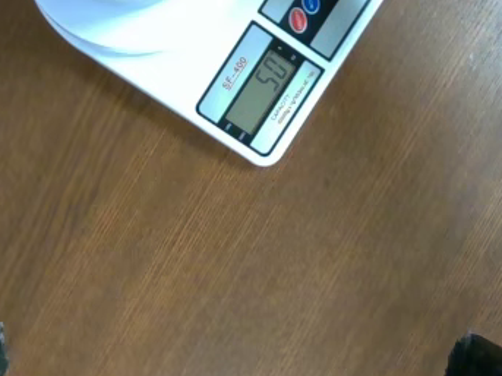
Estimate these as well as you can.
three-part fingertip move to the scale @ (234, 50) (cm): right by 0.1, then up by 1.9, then forward by 23.3
